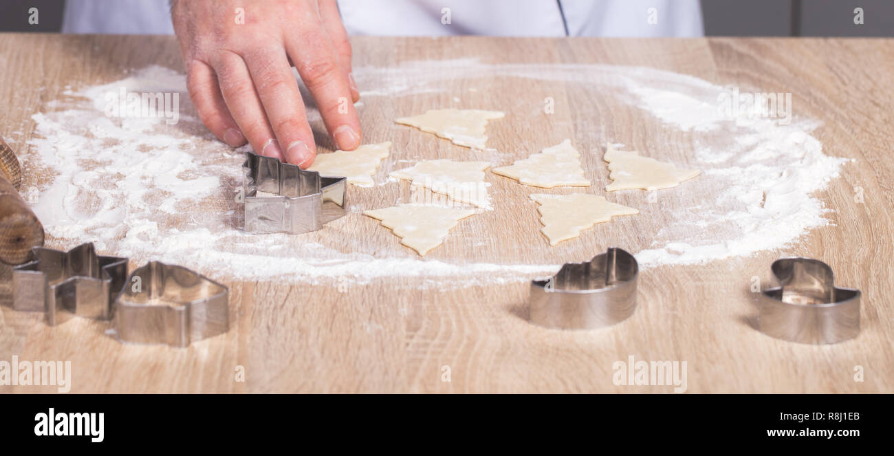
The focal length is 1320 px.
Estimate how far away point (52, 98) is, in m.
0.998
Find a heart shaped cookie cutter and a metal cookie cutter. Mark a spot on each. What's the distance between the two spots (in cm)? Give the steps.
Heart shaped cookie cutter: pixel (587, 292), depth ≈ 69.2 cm
Metal cookie cutter: pixel (170, 307), depth ≈ 68.1 cm
Gap in the image plane ≈ 21.6 cm
Depth gap = 69.2 - 68.1 = 1.1 cm
Total distance = √(gap in the image plane² + depth gap²) = √(21.6² + 1.1²) = 21.6 cm
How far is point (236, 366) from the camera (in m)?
0.674
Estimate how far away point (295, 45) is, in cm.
92.4
